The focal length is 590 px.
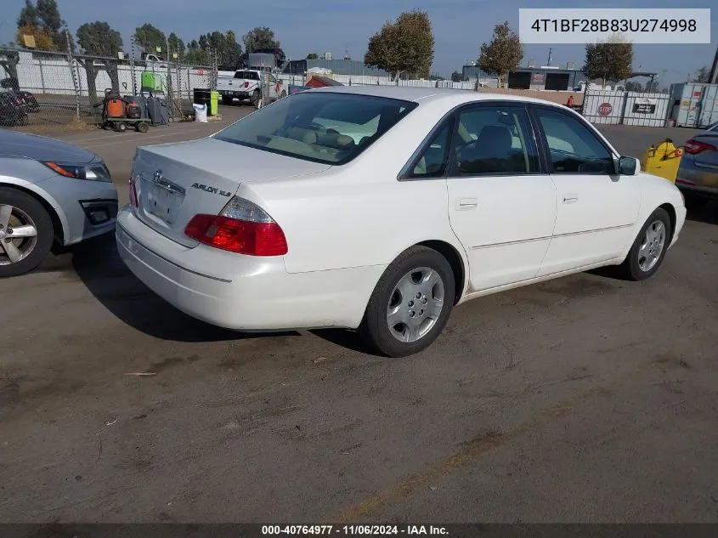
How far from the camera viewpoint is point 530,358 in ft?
12.8

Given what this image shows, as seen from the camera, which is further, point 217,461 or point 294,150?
point 294,150

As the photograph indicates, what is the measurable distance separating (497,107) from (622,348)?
6.15ft

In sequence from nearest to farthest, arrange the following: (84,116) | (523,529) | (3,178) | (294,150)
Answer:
(523,529) < (294,150) < (3,178) < (84,116)

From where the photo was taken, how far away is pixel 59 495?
242cm

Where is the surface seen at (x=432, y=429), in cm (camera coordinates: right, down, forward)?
(37, 82, 302)

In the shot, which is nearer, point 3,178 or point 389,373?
point 389,373

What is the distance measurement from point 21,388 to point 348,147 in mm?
2210

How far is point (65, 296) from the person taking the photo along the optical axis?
4461 millimetres

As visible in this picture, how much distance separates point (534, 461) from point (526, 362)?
3.60 ft

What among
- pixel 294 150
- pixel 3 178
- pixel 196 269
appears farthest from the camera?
pixel 3 178

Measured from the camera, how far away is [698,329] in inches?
178

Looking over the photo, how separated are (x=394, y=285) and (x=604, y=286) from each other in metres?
2.82

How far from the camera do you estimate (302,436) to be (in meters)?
2.91

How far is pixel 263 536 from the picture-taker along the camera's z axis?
229cm

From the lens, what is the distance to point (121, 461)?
265cm

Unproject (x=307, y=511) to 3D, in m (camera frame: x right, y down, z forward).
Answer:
(-0.21, 0.99, 2.42)

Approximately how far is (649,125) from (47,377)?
37719 mm

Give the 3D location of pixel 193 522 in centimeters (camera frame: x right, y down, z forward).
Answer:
(-65, 99, 233)

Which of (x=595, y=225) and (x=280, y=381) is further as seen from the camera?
(x=595, y=225)

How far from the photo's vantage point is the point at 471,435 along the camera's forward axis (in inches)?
118

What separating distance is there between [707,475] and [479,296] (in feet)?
5.63

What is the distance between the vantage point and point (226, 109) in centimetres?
2980
